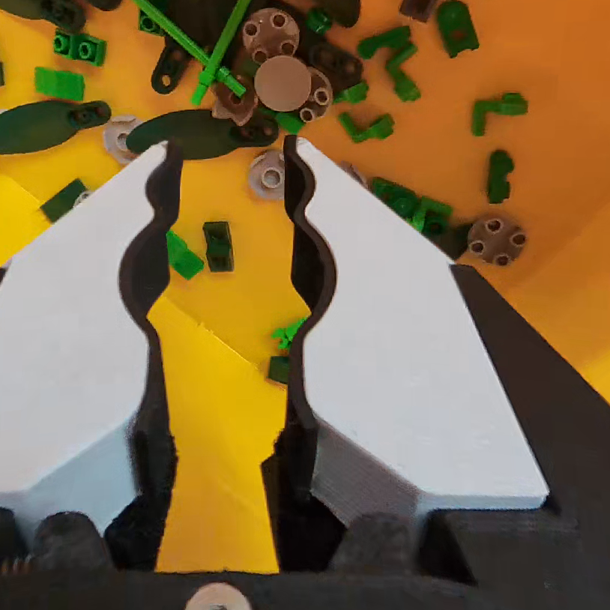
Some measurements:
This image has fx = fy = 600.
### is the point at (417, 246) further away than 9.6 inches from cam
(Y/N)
N

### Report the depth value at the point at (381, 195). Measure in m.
about 0.177 metres

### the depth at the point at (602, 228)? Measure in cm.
about 16.8 centimetres

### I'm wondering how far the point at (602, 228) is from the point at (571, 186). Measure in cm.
about 1.4 centimetres

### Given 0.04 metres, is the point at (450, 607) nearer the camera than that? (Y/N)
N

